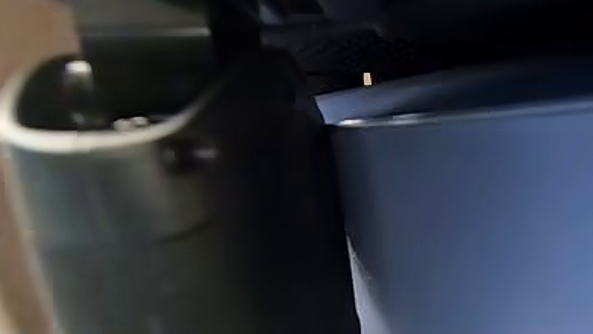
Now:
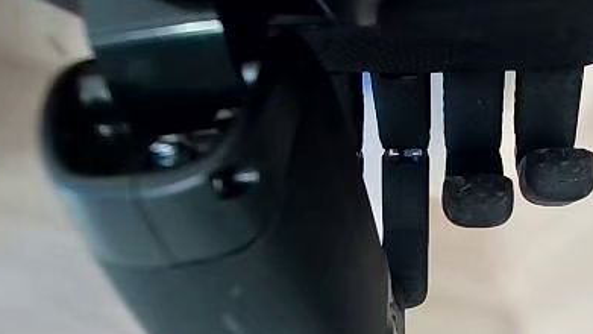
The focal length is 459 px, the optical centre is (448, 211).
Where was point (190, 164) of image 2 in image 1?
on the gripper
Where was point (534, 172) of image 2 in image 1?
moved
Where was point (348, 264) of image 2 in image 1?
on the gripper
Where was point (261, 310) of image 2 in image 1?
on the gripper
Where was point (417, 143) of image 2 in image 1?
moved
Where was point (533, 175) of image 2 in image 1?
moved
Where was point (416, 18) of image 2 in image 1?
on the gripper
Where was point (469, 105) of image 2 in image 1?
moved
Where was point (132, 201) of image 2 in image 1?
on the gripper
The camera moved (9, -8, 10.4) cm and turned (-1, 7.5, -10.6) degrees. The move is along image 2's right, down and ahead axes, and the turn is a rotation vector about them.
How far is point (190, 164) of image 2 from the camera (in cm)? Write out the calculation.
In image 1: it moves with the camera, so can't triangulate
Depth ≈ 4.6 cm
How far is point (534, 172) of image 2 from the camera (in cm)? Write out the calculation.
In image 1: it moved, so can't triangulate
Depth ≈ 13.3 cm
